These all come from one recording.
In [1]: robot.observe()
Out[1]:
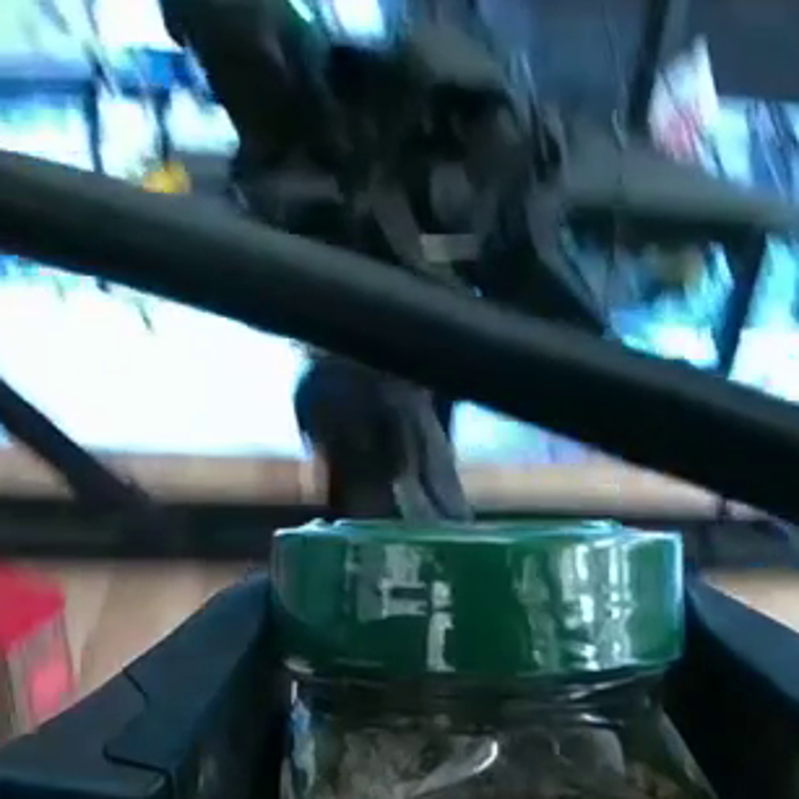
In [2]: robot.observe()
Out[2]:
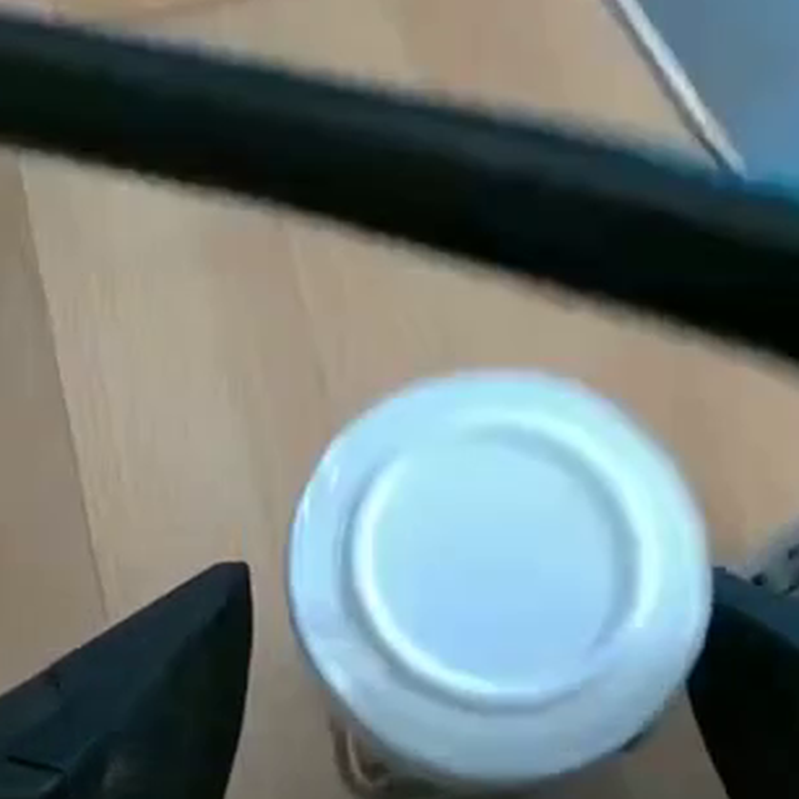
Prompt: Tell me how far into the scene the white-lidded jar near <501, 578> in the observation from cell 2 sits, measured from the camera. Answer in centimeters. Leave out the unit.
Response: 8.8

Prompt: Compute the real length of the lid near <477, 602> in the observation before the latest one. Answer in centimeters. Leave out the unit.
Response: 3.8

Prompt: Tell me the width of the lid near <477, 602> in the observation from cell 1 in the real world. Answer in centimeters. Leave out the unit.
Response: 1.3

